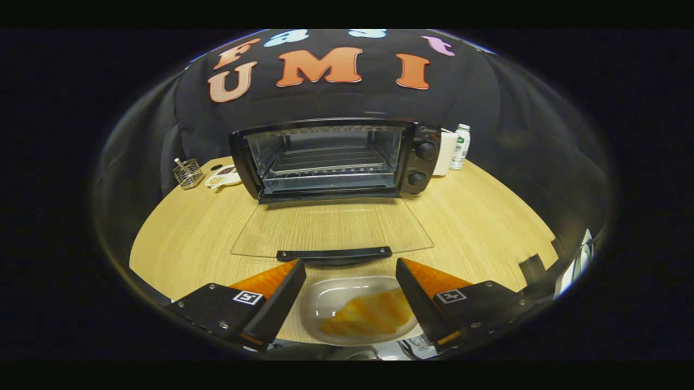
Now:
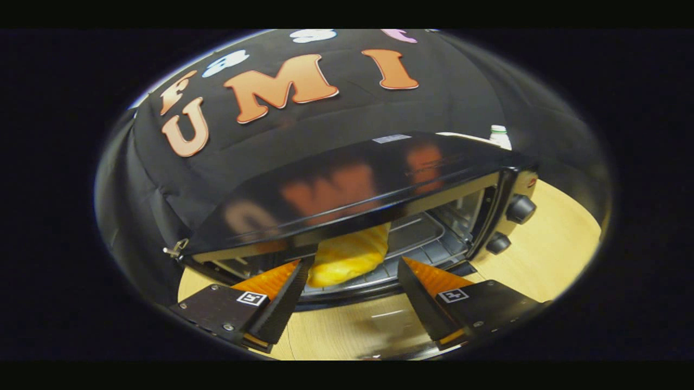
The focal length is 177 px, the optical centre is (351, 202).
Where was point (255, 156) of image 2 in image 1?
[277, 111]
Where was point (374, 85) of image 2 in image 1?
[391, 80]
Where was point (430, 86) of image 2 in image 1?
[438, 91]
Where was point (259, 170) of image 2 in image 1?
[277, 122]
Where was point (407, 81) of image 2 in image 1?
[421, 83]
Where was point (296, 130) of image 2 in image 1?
[317, 99]
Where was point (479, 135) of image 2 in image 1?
hidden
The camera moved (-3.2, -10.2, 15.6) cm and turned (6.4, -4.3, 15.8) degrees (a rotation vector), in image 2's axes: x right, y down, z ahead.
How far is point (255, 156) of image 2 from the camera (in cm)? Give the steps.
In image 1: (277, 111)
Lens distortion: too large to triangulate
Estimated depth ≈ 60.0 cm
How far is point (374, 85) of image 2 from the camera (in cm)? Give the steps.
In image 1: (391, 80)
Lens distortion: too large to triangulate
Estimated depth ≈ 50.6 cm
